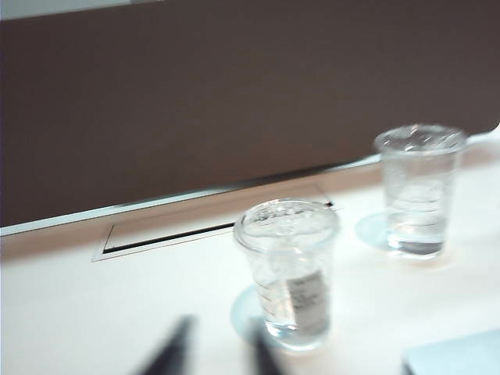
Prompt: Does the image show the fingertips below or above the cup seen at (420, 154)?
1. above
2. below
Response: 2. below

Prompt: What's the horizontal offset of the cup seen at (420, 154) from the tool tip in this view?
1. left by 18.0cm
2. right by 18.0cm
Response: 2. right by 18.0cm

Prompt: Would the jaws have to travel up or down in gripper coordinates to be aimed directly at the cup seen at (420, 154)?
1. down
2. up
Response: 1. down

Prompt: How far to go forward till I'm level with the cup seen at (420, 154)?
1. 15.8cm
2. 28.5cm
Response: 2. 28.5cm

